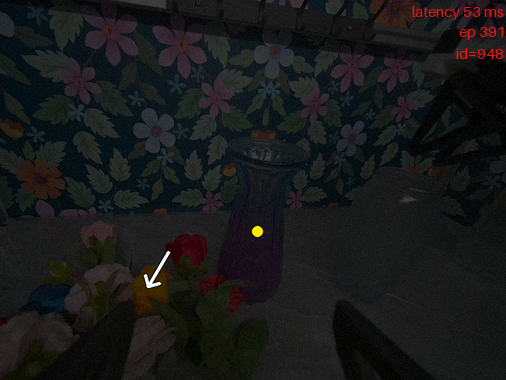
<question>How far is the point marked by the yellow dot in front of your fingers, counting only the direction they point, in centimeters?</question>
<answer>16.5 centimetres</answer>
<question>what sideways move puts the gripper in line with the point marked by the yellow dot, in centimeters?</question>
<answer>3.0 centimetres right</answer>
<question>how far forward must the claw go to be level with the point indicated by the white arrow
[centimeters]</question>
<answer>14.2 centimetres</answer>
